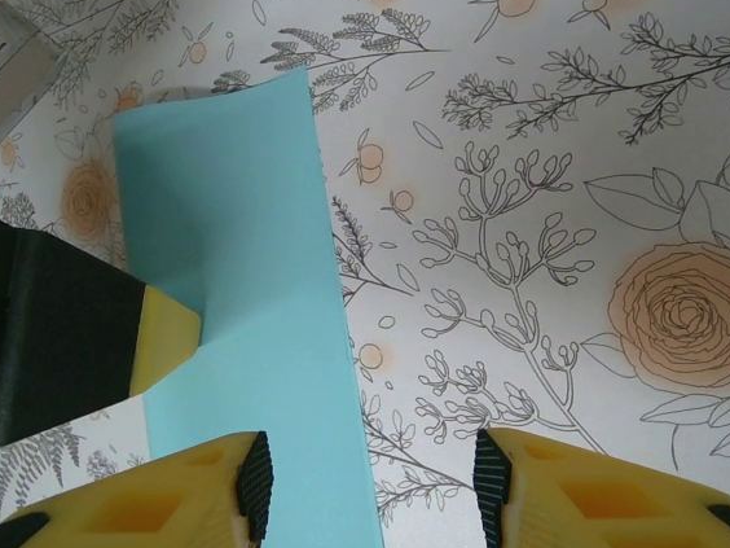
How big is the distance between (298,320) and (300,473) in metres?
0.058

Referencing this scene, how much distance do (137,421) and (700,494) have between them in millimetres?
230

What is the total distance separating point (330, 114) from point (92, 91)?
143 mm

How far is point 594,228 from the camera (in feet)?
0.468

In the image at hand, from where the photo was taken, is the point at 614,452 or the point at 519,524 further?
the point at 614,452

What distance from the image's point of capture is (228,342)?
0.209 meters

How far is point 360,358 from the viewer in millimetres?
180

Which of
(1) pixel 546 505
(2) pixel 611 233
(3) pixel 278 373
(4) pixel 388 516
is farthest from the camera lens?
(3) pixel 278 373

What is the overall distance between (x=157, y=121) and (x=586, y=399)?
0.677 feet

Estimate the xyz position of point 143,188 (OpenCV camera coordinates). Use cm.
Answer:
(-10.2, -3.9, 23.1)

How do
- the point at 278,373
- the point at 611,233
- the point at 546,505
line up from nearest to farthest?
the point at 546,505 → the point at 611,233 → the point at 278,373

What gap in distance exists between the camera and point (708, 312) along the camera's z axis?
5.13 inches

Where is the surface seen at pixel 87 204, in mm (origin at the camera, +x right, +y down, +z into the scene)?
(-139, -35, 251)

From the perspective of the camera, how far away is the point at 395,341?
0.173m

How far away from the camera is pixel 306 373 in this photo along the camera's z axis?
0.191 metres

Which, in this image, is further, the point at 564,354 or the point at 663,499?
the point at 564,354

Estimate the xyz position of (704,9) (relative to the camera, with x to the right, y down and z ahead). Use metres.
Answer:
(0.089, -0.069, 0.128)

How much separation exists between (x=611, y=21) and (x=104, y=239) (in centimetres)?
23.0

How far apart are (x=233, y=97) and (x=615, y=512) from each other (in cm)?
19.2

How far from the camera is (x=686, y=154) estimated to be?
0.131 meters

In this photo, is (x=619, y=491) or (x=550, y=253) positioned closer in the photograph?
(x=619, y=491)

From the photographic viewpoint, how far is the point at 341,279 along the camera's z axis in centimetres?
18.3

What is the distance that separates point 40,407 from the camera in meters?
0.141
